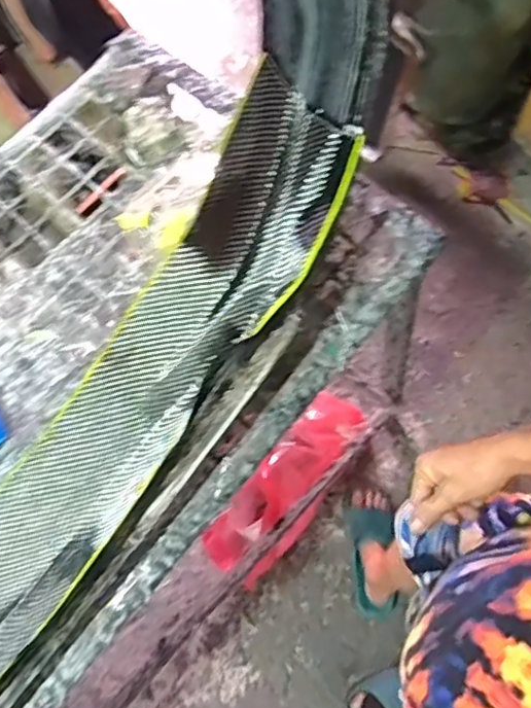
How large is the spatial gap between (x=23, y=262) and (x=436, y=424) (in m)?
1.073

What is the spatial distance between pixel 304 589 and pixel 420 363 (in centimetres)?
60.1

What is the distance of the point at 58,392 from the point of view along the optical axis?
812 millimetres

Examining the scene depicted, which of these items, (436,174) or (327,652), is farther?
(436,174)

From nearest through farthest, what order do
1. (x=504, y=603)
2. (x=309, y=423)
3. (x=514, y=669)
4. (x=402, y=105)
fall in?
(x=514, y=669), (x=504, y=603), (x=309, y=423), (x=402, y=105)

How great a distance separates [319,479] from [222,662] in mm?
449

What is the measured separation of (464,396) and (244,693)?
82.6cm

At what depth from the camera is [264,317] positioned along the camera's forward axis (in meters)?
0.678

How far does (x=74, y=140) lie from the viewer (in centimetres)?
92.1

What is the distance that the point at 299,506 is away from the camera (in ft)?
4.168

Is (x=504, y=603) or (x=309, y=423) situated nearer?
(x=504, y=603)

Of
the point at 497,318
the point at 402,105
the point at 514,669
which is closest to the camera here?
the point at 514,669

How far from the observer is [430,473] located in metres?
0.609

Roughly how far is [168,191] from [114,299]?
17.8cm

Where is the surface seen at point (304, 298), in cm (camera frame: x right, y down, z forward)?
(4.5, -6.7, 69.3)

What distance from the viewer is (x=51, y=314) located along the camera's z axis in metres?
0.839

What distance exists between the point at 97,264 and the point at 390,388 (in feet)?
2.449

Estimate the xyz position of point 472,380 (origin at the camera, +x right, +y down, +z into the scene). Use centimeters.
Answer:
(53.2, 5.8, 156.9)

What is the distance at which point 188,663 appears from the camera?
141.3 centimetres

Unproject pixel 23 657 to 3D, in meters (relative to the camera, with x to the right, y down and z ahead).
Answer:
(-0.241, 0.295, 0.668)

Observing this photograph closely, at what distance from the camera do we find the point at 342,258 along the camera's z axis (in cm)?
80.4

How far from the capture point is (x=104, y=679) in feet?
4.667
